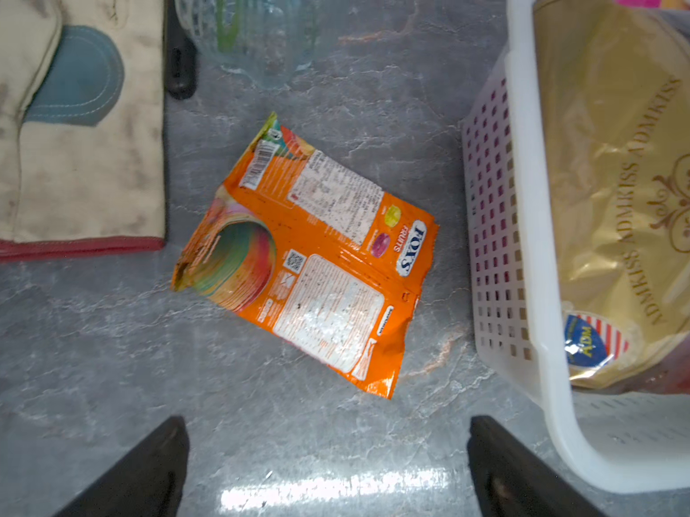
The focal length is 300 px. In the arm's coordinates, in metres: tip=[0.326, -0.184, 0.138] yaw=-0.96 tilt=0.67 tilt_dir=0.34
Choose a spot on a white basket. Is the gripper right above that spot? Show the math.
White basket: at (636, 442)
Where the gripper would land: (288, 367)
Offset right in the picture ≈ 0.167 m
Offset up in the picture ≈ -0.027 m
Picture right, in the arm's axes = (cos(yaw), sin(yaw)) = (cos(-0.96), sin(-0.96)) = (0.574, -0.819)
Picture up, in the arm's axes = (-sin(yaw), cos(yaw)) = (0.819, 0.574)
Move = offset right × picture right + offset up × picture up = 0.167 × (0.574, -0.819) + (-0.027) × (0.819, 0.574) = (0.074, -0.152) m
New position = tip + move = (0.326, -0.184) + (0.074, -0.152) = (0.400, -0.336) m
Distance to move = √(0.074² + (-0.152)²) = 0.169 m
Lined up (within 0.02 m)? 0.169 ≥ 0.02, so no
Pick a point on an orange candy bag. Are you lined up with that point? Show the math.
Orange candy bag: at (310, 252)
Where the gripper would land: (288, 367)
Offset right in the picture ≈ 0.010 m
Offset up in the picture ≈ 0.074 m
Picture right, in the arm's axes = (cos(yaw), sin(yaw)) = (cos(-0.96), sin(-0.96)) = (0.574, -0.819)
Picture up, in the arm's axes = (-sin(yaw), cos(yaw)) = (0.819, 0.574)
Move = offset right × picture right + offset up × picture up = 0.010 × (0.574, -0.819) + 0.074 × (0.819, 0.574) = (0.066, 0.034) m
New position = tip + move = (0.326, -0.184) + (0.066, 0.034) = (0.392, -0.150) m
Distance to move = √(0.066² + 0.034²) = 0.074 m
Lined up (within 0.02 m)? 0.074 ≥ 0.02, so no
